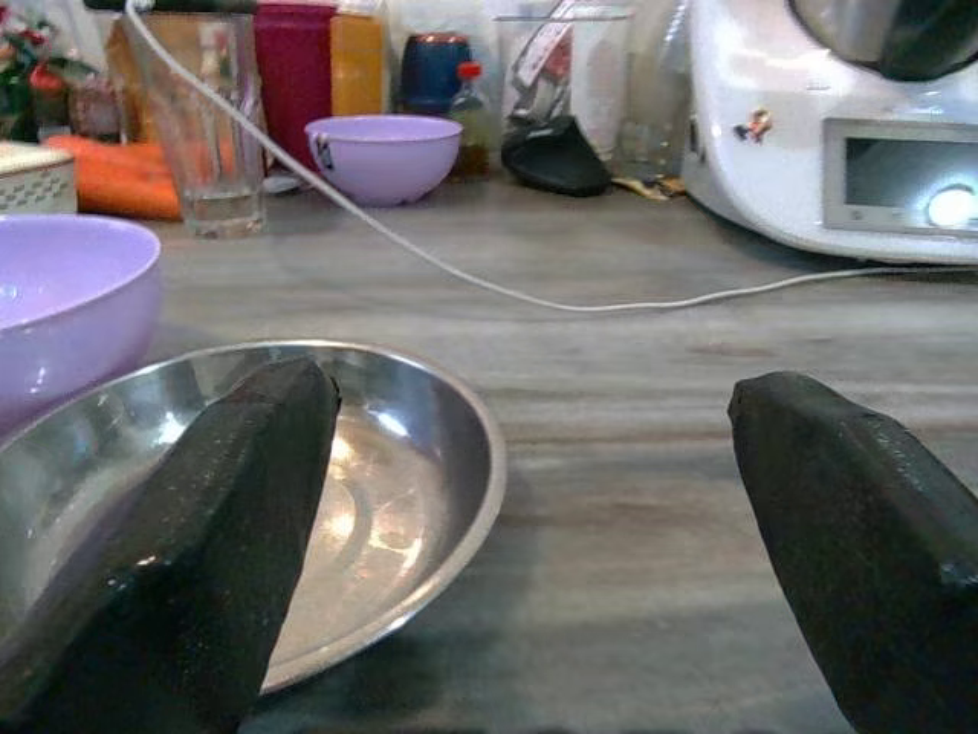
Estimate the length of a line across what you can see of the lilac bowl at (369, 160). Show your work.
Physical size: about 12.0 cm
Edge pixels: (315, 160), (454, 160)
Apparent size = 454 - 315 = 139 px
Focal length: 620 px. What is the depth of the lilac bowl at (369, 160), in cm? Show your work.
Depth = focal length * physical size / apparent size = 620 * 12.0 / 139 = 53.5 cm
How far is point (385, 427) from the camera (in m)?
0.226
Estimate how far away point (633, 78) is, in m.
0.627
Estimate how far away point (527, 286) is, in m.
0.392
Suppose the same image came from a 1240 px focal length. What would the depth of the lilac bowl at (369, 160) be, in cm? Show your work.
Depth = focal length * physical size / apparent size = 1240 * 12.0 / 139 = 107.1 cm
